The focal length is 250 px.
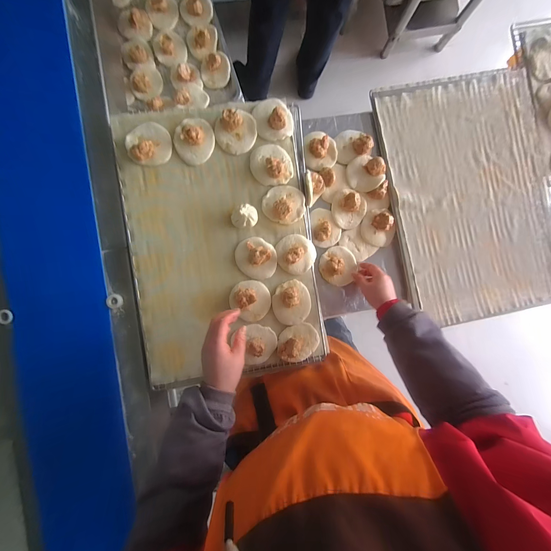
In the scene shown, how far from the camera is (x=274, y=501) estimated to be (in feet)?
0.716

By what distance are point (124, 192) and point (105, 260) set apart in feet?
0.506

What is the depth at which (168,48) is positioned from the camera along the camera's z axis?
0.691 m

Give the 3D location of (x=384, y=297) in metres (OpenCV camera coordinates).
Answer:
(0.220, 0.045, 0.505)

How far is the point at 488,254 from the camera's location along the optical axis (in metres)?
0.633

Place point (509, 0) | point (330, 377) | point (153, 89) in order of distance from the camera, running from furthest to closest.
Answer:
point (509, 0), point (153, 89), point (330, 377)

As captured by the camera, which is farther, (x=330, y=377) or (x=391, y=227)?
(x=391, y=227)

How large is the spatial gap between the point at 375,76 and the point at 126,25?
1.337 m

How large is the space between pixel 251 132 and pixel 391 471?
2.017 ft

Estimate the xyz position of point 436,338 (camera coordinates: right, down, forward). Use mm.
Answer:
(272, 106, 422)

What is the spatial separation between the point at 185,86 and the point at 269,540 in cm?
92.4

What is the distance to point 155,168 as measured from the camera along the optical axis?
546 mm

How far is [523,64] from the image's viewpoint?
655mm

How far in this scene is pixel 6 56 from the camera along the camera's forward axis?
569 millimetres

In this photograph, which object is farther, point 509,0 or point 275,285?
point 509,0

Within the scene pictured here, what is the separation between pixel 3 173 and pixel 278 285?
65.0 centimetres

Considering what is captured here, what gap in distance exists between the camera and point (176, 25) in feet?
2.324

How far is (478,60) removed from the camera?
1.342 m

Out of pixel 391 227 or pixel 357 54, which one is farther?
pixel 357 54

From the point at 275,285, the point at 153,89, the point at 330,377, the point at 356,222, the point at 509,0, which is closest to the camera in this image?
the point at 330,377

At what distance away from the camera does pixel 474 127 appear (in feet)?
2.072

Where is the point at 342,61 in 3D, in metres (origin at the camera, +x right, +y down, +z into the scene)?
(0.382, -1.215, 1.420)

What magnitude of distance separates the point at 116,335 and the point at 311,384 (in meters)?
0.433
